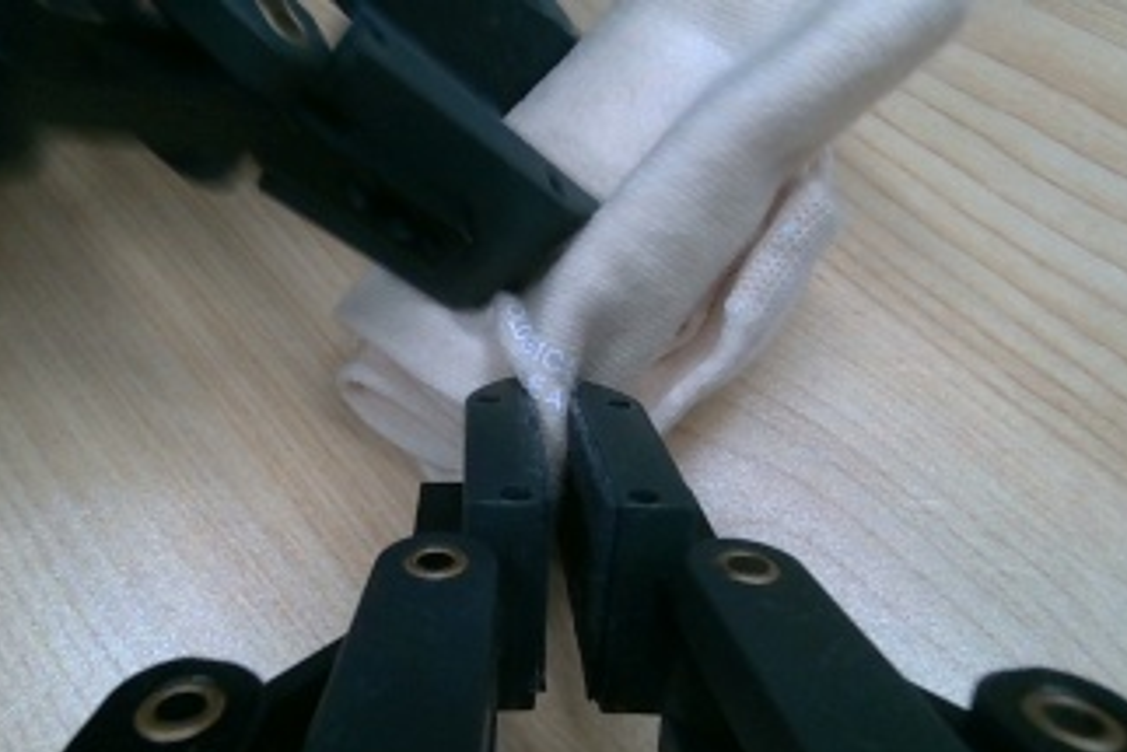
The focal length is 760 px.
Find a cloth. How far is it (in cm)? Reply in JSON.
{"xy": [691, 113], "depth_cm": 8.8}
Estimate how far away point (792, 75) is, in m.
0.082
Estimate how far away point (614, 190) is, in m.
0.090
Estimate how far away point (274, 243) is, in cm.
13.7
